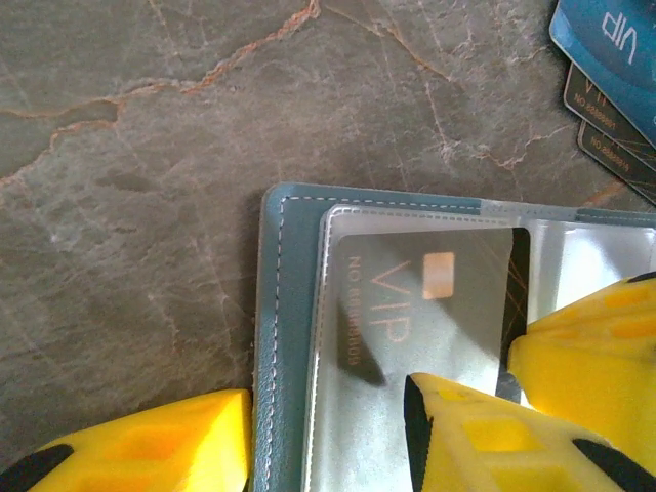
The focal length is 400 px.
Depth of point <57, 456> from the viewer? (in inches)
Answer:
Around 2.4 in
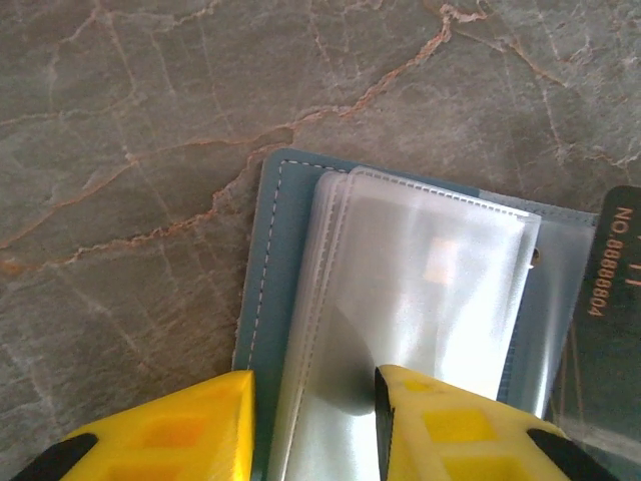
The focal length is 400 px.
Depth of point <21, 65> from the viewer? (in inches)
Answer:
Around 3.1 in
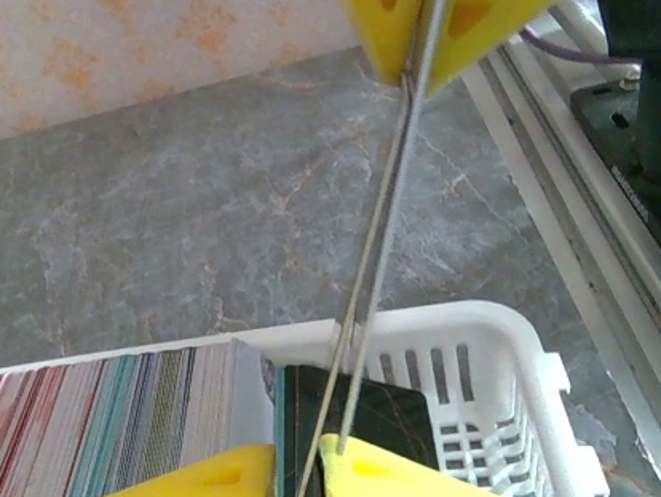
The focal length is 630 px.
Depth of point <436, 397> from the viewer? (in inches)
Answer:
Around 9.9 in
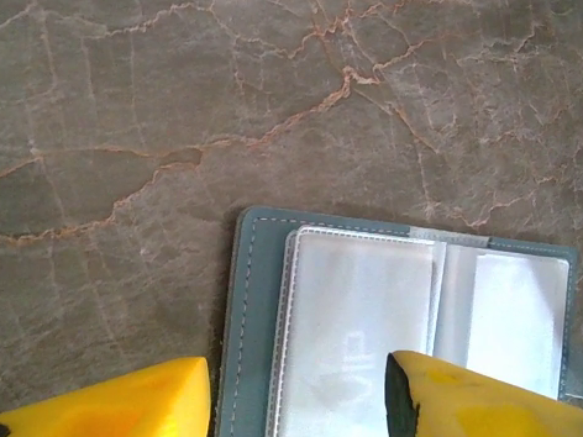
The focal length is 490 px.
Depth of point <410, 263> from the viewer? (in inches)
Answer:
Around 5.8 in
